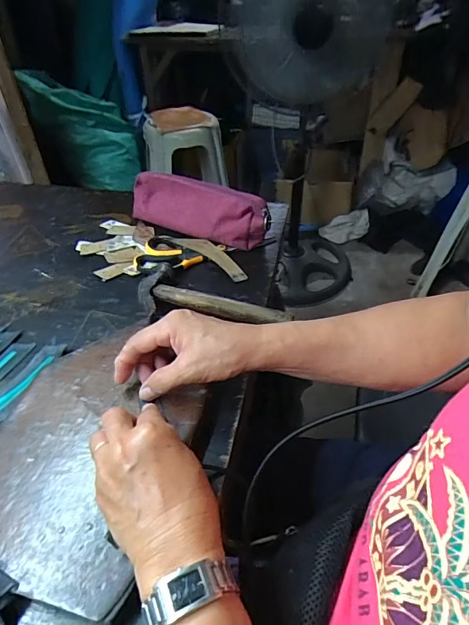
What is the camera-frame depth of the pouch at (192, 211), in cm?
61.6
